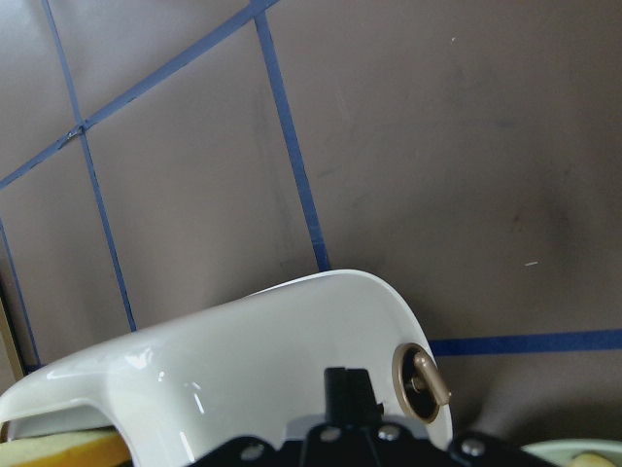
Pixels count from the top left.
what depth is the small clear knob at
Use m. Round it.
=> Small clear knob not visible
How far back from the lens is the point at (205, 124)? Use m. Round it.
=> 0.35
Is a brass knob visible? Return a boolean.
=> True
